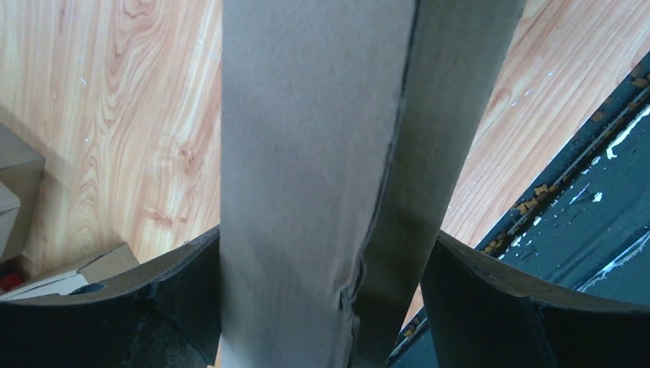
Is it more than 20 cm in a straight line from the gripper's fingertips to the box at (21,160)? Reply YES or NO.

YES

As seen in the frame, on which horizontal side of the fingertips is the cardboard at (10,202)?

left

